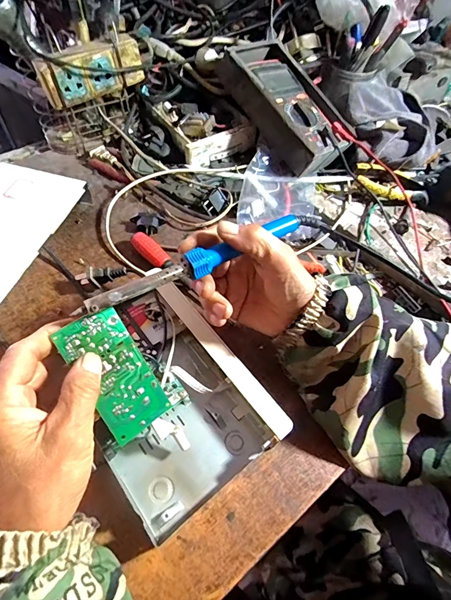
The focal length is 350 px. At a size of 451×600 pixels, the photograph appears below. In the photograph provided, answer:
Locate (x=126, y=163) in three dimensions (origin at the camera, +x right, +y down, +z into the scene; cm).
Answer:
(-14.9, -20.6, 52.7)

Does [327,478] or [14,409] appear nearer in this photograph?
[14,409]

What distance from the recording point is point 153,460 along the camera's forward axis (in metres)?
0.32

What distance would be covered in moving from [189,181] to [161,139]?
9.8 cm

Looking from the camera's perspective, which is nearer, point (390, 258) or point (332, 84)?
point (390, 258)

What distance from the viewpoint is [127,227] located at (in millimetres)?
473

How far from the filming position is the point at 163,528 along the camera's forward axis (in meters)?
0.29

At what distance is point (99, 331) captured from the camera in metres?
0.27

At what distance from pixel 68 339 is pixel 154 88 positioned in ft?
1.62

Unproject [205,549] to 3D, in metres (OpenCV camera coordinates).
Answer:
(-0.016, 0.204, 0.285)

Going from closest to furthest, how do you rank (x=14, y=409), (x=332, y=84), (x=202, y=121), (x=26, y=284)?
(x=14, y=409), (x=26, y=284), (x=202, y=121), (x=332, y=84)

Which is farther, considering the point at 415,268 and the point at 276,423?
the point at 415,268

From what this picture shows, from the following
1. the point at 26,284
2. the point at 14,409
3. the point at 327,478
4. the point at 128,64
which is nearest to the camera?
the point at 14,409

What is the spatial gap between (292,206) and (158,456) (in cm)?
35.6

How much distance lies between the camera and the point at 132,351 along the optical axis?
28.6 centimetres

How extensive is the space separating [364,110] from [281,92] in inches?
4.99

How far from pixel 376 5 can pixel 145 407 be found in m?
0.71

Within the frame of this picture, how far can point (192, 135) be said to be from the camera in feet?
1.80

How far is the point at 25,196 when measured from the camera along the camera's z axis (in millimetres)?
440

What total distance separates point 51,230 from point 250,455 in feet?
1.10

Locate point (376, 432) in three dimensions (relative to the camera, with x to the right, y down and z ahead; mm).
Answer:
(141, 124, 327)

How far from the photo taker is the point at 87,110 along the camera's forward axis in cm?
53.8

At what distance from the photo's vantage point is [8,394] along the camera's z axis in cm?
21.9
